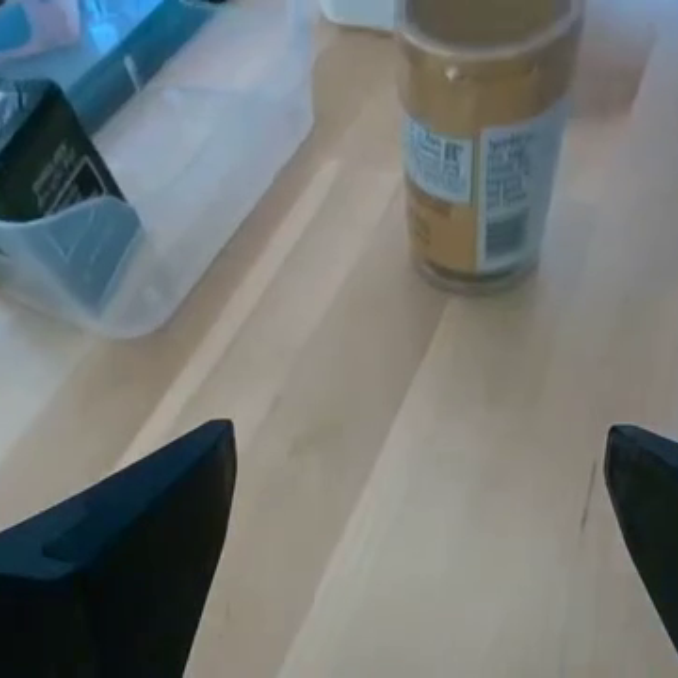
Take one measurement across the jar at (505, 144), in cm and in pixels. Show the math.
True span ≈ 5.4 cm
Endpoints: (403, 144), (562, 144)
Span in pixels = 562 - 403 = 159 px
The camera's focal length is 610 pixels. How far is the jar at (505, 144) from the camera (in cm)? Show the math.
Distance = focal length * true span / span in pixels = 610 * 5.4 / 159 = 20.7 cm
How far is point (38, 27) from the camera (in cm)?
31.3
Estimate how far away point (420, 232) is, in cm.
24.7
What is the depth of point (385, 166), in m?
0.317
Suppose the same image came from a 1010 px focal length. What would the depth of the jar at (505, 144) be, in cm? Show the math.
Distance = focal length * true span / span in pixels = 1010 * 5.4 / 159 = 34.3 cm
